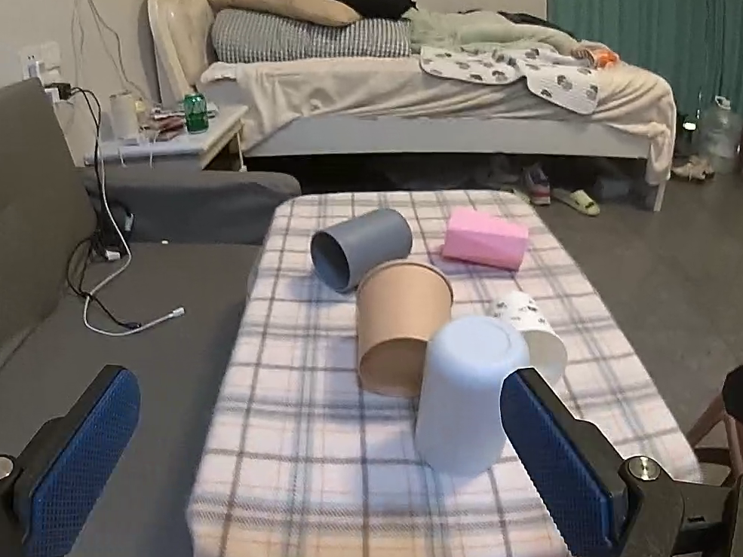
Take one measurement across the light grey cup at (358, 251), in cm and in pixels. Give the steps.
Actual size ≈ 11.8 cm
Opposite edges: (314, 268), (410, 232)
Size in the image = sqrt((410 - 314)^2 + (268 - 232)^2) = 103 px
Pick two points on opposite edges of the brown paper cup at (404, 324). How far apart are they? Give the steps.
Actual size ≈ 11.5 cm
Opposite edges: (404, 261), (404, 396)
Size in the image = 396 - 261 = 135 px
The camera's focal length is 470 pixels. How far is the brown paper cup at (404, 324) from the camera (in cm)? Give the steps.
Distance from the camera = focal length * actual size / size in the image = 470 * 11.5 / 135 = 40.0 cm
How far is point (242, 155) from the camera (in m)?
1.733
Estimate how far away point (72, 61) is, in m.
1.128
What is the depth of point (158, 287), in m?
0.894
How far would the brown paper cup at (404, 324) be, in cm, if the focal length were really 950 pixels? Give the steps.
Distance from the camera = focal length * actual size / size in the image = 950 * 11.5 / 135 = 80.9 cm
